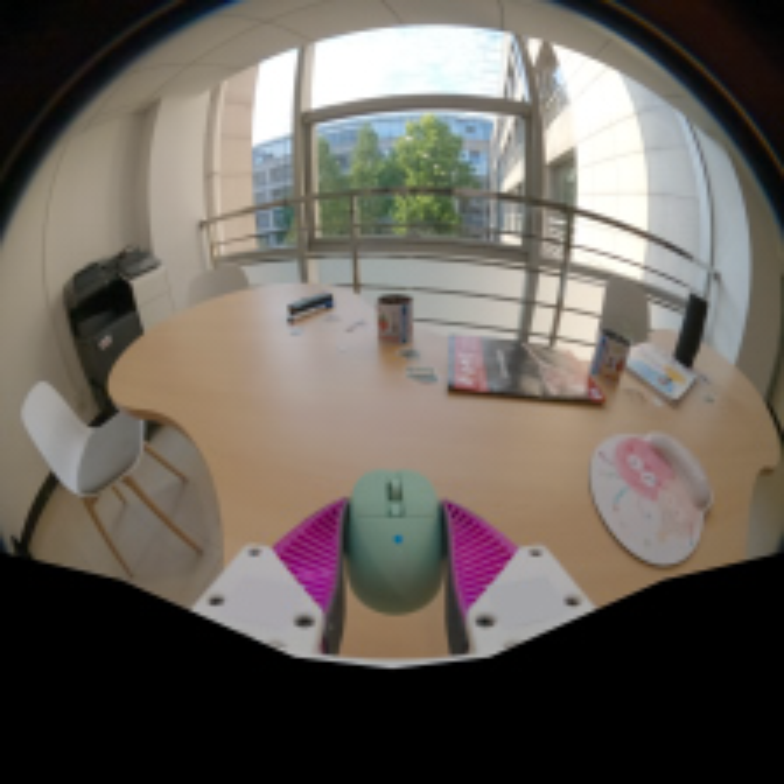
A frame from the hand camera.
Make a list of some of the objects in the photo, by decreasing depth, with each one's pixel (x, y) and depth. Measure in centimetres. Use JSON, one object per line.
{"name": "white chair", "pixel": [222, 281], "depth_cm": 135.2}
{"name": "white chair", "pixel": [624, 306], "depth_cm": 114.0}
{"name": "cylindrical can", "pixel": [393, 313], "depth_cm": 57.5}
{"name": "cylindrical can", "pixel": [610, 348], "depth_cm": 45.8}

